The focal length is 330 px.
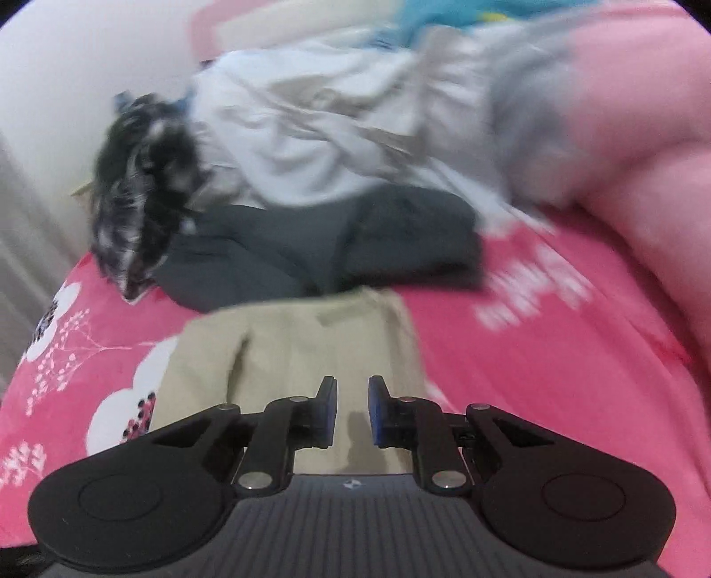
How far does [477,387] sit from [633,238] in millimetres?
223

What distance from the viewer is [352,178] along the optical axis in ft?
1.249

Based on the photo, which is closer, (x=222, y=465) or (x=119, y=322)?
(x=222, y=465)

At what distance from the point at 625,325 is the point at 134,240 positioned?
55.1cm

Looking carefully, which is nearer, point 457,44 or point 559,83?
point 559,83

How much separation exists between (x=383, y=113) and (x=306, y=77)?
111mm

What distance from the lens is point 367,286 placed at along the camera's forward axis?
0.285 metres

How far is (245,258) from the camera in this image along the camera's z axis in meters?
0.324

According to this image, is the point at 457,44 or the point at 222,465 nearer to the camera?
the point at 222,465

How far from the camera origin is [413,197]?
32.2 centimetres

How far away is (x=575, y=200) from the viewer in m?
0.320

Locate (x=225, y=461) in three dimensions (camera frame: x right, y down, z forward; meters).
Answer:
(-0.031, 0.037, 0.068)

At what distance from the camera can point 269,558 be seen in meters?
0.037

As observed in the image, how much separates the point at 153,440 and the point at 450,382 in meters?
0.199

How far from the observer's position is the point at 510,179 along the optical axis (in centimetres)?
33.4

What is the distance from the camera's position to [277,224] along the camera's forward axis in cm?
32.9

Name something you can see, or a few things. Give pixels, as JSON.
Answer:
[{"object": "pale pink quilt", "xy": [622, 134]}, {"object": "trousers", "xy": [311, 347]}]

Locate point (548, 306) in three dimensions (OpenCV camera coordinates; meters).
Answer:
(0.164, 0.002, 0.246)
